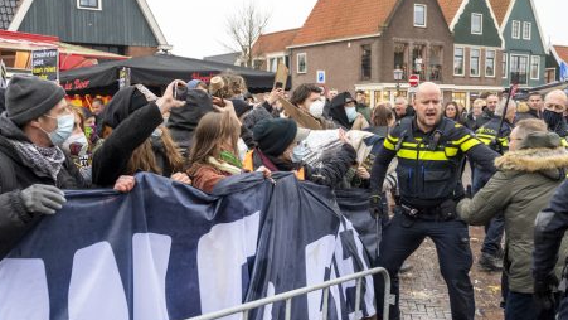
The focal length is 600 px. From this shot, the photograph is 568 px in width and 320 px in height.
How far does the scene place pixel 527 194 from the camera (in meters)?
4.14

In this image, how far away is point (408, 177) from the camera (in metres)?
4.90

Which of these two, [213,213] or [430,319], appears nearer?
[213,213]

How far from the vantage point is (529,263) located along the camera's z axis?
13.4 feet

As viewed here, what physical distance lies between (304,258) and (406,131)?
158cm

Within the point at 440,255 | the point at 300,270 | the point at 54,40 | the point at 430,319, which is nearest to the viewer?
the point at 300,270

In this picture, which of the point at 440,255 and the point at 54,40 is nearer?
the point at 440,255

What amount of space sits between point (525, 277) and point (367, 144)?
1860 millimetres

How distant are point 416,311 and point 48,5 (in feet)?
63.6

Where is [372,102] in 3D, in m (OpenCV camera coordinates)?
(5.93, -3.85, 40.23)

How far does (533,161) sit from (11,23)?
20.0m

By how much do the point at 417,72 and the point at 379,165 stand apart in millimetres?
36395

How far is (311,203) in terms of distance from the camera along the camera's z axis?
4242 millimetres

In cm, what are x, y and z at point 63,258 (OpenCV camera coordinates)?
(-106, 48, 290)

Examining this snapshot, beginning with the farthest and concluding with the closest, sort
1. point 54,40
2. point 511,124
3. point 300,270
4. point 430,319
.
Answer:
point 54,40 → point 511,124 → point 430,319 → point 300,270

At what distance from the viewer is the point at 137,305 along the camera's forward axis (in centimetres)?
318

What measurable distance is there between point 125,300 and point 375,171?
2.86 metres

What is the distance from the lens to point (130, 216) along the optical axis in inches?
125

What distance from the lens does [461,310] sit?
4649 millimetres

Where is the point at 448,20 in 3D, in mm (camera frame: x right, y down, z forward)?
(11871, -10011, 43017)

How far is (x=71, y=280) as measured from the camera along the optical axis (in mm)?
2925

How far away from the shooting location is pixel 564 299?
10.1 feet
